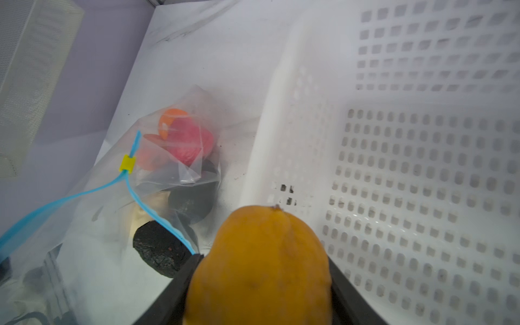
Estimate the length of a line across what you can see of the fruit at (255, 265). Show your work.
Physical size ≈ 5.0 cm
Endpoints: (198, 265), (328, 265)
Apparent size = 328 − 198 = 130 px
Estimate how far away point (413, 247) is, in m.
0.17
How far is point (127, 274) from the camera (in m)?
0.34
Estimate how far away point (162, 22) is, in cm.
46.1
